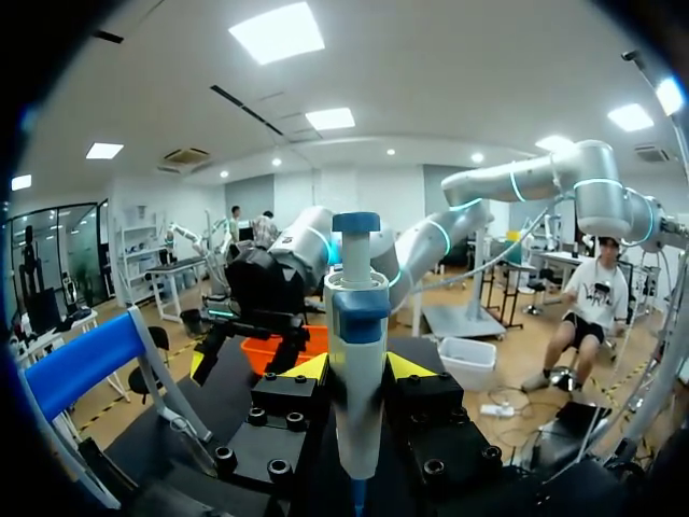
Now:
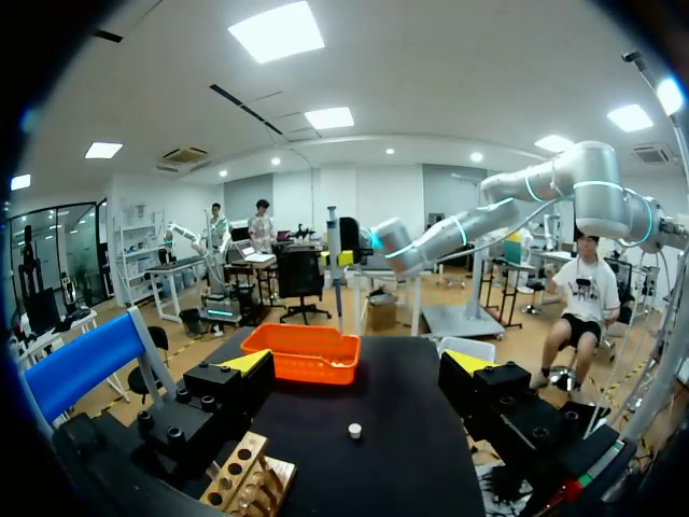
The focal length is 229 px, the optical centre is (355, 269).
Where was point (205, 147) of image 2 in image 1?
[206, 147]
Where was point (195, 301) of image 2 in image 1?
[196, 301]
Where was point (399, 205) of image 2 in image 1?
[400, 205]
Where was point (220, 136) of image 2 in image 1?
[221, 137]
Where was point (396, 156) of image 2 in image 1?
[397, 157]
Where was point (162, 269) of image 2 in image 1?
[162, 270]
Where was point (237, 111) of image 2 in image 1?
[238, 112]
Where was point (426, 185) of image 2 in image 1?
[427, 186]
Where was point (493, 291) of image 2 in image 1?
[494, 291]
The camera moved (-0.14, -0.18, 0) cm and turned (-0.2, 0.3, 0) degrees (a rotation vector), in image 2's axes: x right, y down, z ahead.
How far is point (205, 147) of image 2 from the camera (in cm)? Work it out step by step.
In image 1: (206, 147)
Lens distortion: too large to triangulate
Depth by eye ≈ 279.3 cm
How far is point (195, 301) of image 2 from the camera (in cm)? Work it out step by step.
In image 1: (196, 301)
Lens distortion: too large to triangulate
Depth by eye ≈ 319.3 cm
